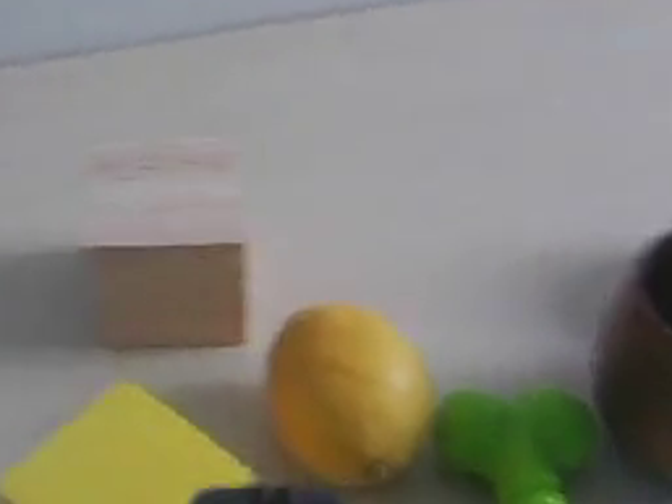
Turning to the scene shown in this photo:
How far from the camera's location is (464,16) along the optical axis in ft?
2.241

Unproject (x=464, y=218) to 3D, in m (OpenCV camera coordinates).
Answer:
(0.057, -0.015, 0.580)

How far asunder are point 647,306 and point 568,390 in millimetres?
81

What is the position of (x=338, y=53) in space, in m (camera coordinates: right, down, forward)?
(0.001, -0.102, 0.658)

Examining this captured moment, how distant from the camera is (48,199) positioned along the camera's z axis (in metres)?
0.579

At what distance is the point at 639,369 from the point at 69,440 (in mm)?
196

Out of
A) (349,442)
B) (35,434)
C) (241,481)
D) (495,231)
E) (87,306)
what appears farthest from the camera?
(495,231)

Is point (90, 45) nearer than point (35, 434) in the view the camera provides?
No

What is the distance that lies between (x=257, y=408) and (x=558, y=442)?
0.115 metres

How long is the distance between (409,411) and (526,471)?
0.154ft

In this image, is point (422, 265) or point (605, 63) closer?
point (422, 265)

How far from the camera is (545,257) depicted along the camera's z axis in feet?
1.850

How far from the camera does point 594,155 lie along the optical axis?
2.005 feet

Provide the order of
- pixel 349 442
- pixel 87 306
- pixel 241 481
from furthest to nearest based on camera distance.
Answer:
pixel 87 306 → pixel 349 442 → pixel 241 481

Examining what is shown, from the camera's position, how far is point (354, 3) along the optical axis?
26.79 inches

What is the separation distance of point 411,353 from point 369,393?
0.087ft

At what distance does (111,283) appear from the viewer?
19.22 inches

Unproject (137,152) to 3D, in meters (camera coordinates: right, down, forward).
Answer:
(-0.080, -0.040, 0.514)

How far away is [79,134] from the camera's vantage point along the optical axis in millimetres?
610

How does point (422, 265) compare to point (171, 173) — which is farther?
point (422, 265)

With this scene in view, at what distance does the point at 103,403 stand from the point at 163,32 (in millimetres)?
284

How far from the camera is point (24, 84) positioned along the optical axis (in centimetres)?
63.5

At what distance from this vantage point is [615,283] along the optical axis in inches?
21.87
